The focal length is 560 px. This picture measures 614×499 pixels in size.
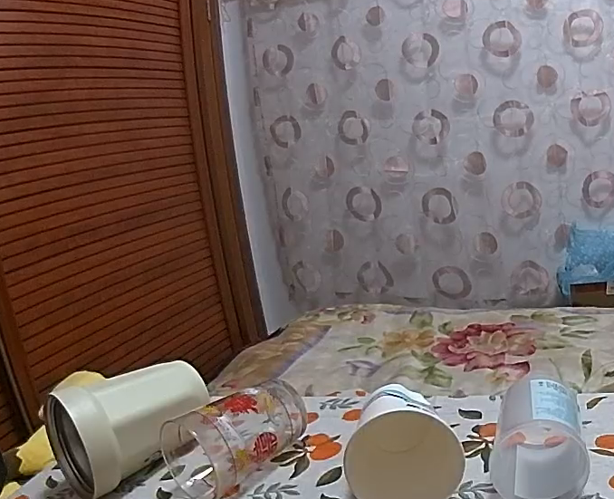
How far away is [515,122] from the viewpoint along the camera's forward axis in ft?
6.59

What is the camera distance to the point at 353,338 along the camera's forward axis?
56.04 inches

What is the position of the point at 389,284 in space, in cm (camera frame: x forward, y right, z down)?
(234.8, 35.1, 15.0)

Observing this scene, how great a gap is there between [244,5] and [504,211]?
1500 millimetres

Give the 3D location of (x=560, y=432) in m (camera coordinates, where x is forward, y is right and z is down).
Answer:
(0.267, 0.135, 0.098)

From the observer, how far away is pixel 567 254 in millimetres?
1981

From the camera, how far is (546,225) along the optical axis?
2025 mm

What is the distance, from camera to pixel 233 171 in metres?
2.31

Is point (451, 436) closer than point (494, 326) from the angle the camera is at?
Yes

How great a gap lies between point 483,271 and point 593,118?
75.9 centimetres

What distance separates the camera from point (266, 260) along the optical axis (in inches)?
100.48

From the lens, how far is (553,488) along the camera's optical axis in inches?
10.95

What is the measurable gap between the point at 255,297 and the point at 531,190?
1223 millimetres

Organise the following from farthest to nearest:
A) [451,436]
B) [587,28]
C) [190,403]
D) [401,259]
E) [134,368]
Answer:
[401,259]
[587,28]
[134,368]
[190,403]
[451,436]

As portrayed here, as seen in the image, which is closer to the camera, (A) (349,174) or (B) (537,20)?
(B) (537,20)

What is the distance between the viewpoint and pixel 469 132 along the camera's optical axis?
209.6 centimetres

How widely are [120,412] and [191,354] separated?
0.99 metres

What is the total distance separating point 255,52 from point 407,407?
92.79 inches

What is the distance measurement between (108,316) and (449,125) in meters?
1.51

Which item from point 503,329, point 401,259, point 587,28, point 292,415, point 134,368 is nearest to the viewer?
point 292,415

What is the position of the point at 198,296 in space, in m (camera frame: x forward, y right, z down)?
(1.440, -0.284, 0.113)

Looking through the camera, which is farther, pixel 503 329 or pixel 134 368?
pixel 503 329

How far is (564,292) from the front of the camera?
1889 mm
